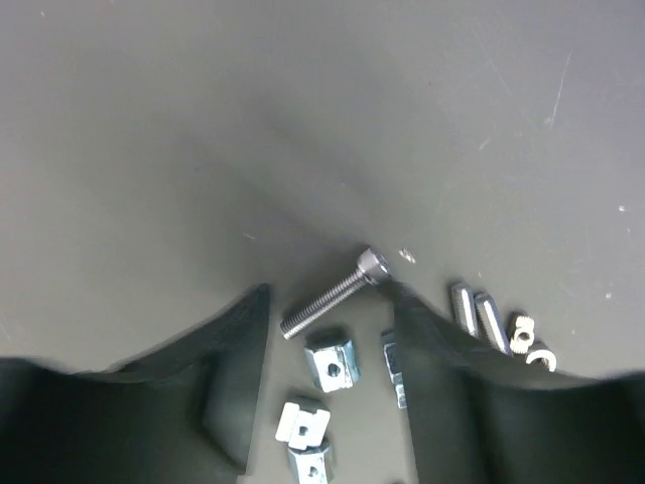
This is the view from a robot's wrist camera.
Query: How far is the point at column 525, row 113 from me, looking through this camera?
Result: 13.0 cm
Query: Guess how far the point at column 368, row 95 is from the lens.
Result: 12.9 cm
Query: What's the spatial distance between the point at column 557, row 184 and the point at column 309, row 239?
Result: 9.0 cm
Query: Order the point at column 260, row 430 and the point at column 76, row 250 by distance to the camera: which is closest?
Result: The point at column 76, row 250
